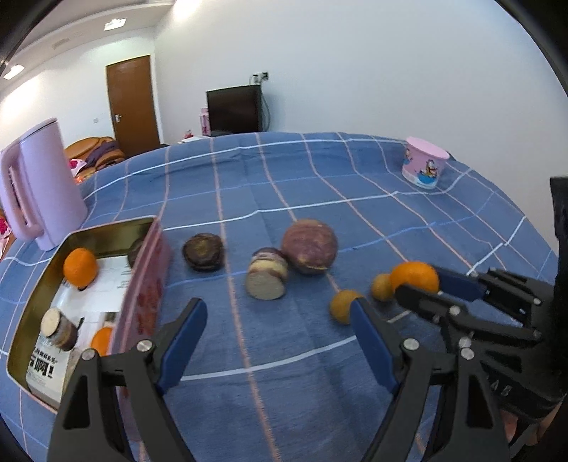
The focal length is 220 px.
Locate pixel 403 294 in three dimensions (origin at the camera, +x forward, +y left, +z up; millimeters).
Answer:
(126, -84, -34)

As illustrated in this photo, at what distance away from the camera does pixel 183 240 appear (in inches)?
9.31

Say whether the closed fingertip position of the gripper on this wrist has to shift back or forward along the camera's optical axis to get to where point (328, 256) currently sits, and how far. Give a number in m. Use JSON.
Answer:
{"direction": "forward", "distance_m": 0.044}

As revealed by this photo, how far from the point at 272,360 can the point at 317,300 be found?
0.064 metres

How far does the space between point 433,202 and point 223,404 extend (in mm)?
420

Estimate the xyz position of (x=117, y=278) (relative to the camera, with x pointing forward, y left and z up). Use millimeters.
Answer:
(187, 175, -38)

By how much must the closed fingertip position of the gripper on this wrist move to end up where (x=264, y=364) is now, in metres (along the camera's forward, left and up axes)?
(0.001, 0.009, -0.048)

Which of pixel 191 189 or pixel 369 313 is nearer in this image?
pixel 369 313

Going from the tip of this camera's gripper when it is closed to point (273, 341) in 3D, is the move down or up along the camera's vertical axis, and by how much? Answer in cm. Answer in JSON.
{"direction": "down", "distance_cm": 3.7}

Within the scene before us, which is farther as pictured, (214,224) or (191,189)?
(191,189)

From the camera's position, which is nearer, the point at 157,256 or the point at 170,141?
the point at 157,256

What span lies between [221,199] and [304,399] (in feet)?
0.895

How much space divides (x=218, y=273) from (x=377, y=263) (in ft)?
0.518

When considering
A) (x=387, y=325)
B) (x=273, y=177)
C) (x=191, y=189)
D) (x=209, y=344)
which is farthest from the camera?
(x=273, y=177)

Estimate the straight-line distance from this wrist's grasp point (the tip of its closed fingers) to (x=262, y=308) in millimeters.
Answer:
45

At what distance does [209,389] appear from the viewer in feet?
0.379

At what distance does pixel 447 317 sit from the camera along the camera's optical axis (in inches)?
3.41

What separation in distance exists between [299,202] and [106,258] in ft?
0.886

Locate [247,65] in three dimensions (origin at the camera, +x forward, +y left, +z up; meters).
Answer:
(1.367, 0.256, 1.501)

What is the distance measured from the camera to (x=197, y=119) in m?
2.308

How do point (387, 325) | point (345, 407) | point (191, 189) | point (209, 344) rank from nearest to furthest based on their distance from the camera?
point (387, 325), point (345, 407), point (209, 344), point (191, 189)

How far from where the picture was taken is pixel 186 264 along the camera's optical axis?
207mm

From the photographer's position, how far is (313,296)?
178 mm

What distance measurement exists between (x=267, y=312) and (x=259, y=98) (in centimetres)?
160.2

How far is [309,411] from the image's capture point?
10.5 cm

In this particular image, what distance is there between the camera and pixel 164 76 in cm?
241.5

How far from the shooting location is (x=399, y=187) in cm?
35.1
